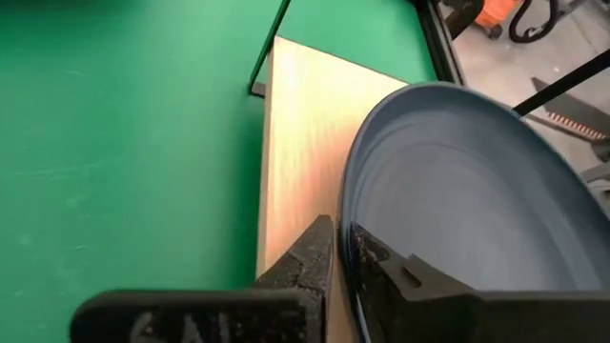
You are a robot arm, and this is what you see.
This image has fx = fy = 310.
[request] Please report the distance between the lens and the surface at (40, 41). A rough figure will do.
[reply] approx. 16 cm
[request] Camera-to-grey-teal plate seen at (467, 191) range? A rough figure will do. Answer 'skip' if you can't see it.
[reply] approx. 17 cm
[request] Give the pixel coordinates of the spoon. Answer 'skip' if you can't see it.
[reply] skip
